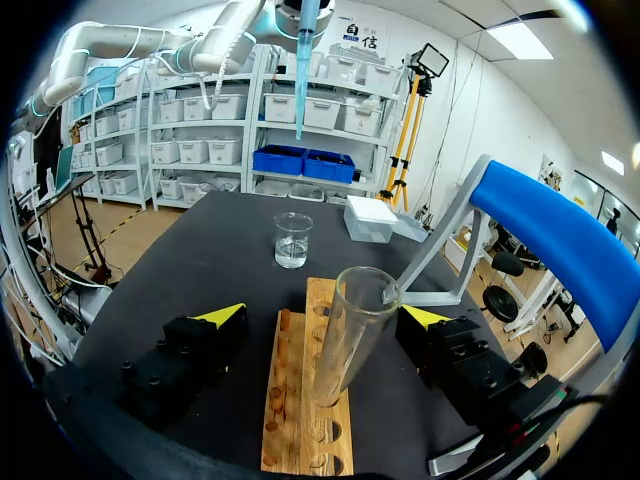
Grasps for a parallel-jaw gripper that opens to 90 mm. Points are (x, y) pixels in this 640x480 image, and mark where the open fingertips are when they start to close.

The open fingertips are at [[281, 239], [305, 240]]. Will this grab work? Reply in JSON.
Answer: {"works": false, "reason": "too_narrow"}

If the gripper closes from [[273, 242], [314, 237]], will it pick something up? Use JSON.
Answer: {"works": true}

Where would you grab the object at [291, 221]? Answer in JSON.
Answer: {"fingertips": [[267, 233], [316, 238]]}

